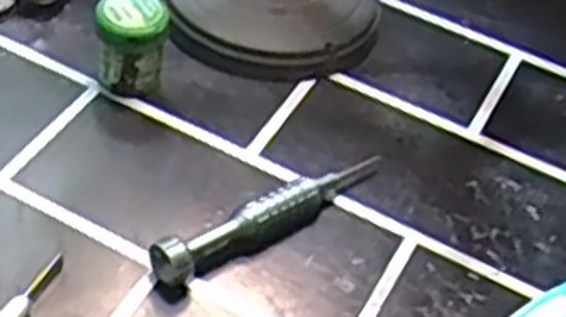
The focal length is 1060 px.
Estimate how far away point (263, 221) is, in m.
0.41
